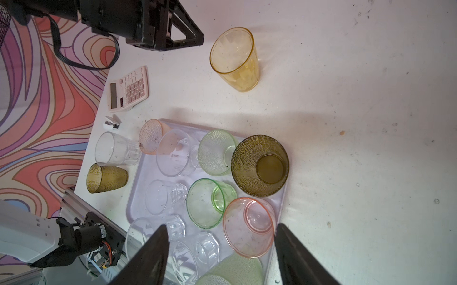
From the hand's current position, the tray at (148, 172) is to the left.
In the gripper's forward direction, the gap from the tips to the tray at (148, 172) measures 30 cm.
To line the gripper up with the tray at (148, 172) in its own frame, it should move 19 cm to the left and 18 cm down.
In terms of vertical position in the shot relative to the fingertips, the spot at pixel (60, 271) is further down.
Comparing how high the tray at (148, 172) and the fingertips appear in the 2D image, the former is higher.
